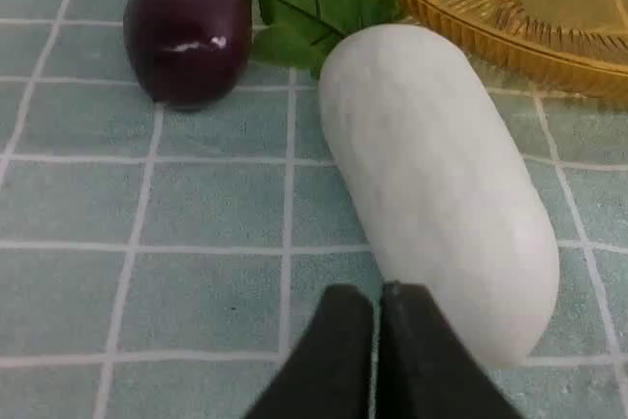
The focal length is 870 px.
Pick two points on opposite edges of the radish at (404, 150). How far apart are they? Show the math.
True span ≈ 5.2 cm
Opposite edges: (346, 185), (491, 100)
Span in the image = √((491 - 346)² + (185 - 100)²) = 168 px
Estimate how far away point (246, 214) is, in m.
0.286
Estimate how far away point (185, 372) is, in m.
0.242
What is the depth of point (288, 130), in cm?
31.6
